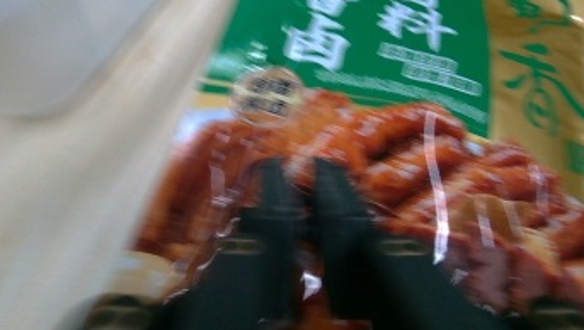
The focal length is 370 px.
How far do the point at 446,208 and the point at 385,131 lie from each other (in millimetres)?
28

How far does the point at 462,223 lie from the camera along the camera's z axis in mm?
98

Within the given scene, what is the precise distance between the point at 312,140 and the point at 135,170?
61mm

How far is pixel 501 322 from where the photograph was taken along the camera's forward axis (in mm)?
57

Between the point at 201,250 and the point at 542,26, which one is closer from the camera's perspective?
the point at 201,250

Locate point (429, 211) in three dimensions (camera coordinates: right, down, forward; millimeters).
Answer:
(36, 12, 100)

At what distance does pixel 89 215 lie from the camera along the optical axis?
0.114 meters

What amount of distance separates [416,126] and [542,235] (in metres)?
0.043

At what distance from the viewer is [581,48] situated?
0.160 meters

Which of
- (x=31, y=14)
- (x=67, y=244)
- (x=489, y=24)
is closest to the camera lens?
(x=31, y=14)

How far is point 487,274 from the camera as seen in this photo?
0.094 meters

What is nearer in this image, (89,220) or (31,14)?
(31,14)

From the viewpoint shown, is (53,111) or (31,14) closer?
(31,14)

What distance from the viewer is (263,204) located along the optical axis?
3.23 inches

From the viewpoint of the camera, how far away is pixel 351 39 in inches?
5.43

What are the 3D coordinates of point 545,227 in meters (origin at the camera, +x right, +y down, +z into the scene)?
(0.066, 0.016, 0.101)

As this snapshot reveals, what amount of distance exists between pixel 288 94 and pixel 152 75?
0.056 metres

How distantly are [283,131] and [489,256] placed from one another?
6.4 centimetres

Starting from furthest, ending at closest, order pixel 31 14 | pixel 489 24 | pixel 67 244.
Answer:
pixel 489 24 → pixel 67 244 → pixel 31 14

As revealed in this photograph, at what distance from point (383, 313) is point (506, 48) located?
136 mm

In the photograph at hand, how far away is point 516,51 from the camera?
0.154m

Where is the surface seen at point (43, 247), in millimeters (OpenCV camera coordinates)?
(-76, 25, 108)

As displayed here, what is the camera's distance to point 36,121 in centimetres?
12.4
